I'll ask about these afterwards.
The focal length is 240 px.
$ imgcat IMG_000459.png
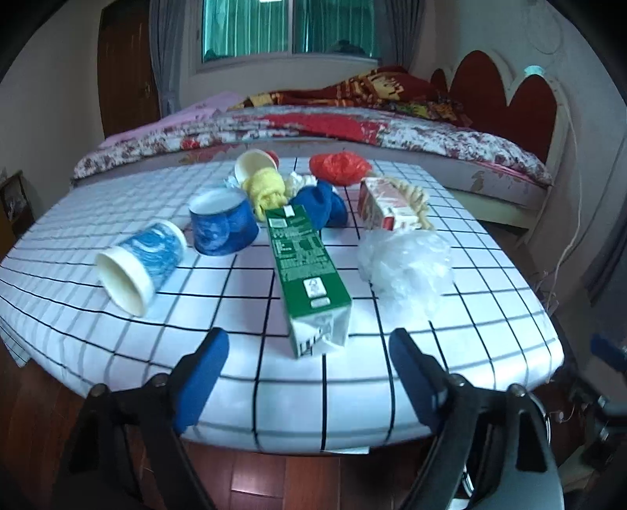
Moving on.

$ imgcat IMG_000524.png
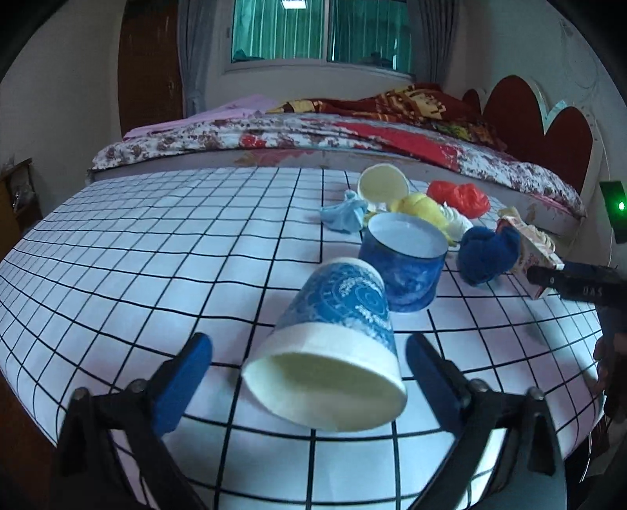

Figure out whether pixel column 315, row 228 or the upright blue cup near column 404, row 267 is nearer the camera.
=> That's the upright blue cup near column 404, row 267.
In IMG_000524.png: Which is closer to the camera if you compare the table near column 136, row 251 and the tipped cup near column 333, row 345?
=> the tipped cup
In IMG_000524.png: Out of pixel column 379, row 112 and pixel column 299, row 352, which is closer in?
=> That's pixel column 299, row 352.
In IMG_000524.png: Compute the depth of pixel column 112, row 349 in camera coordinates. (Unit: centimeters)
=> It's about 13.2 cm away.
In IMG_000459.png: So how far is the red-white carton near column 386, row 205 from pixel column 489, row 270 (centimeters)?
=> Close to 15.0 cm.
